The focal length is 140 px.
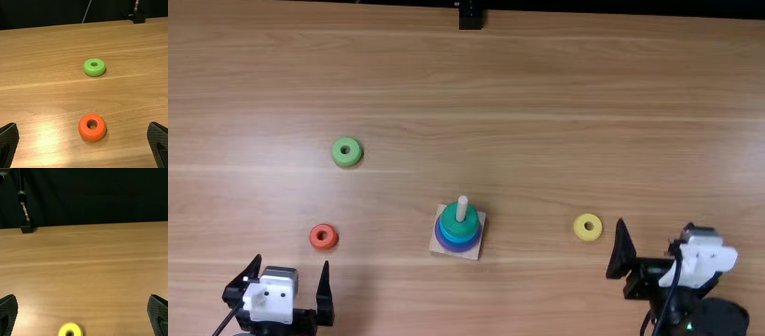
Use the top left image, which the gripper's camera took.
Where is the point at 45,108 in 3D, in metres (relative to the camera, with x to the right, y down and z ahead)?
(-0.073, 0.046, 0.259)

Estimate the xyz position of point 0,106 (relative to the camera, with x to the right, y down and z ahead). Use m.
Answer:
(-0.166, 0.045, 0.265)

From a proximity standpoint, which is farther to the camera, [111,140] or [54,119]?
[54,119]

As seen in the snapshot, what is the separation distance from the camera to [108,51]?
0.397 meters

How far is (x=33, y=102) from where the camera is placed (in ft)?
0.885

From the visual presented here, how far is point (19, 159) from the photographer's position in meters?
0.195

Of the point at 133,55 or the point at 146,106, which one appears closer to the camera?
the point at 146,106

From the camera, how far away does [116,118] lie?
0.782 feet

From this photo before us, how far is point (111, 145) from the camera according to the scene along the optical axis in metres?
0.205

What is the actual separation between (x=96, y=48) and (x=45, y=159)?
32.3cm

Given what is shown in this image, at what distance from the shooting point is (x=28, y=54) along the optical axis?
1.328 feet

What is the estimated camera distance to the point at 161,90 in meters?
0.281

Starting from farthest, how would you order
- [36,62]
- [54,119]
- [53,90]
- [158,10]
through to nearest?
[158,10] > [36,62] > [53,90] > [54,119]

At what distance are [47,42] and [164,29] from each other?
1.382 ft

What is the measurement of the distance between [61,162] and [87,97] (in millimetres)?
125

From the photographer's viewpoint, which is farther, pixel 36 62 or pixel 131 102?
pixel 36 62

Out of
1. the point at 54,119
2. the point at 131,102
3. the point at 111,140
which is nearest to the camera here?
the point at 111,140

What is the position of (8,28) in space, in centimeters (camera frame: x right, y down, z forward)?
(-33.5, -24.6, 59.5)

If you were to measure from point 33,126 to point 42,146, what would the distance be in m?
0.042

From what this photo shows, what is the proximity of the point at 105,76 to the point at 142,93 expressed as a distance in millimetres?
90

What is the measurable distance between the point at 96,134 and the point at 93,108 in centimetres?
6.4

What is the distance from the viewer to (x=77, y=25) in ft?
1.822

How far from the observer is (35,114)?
0.250m
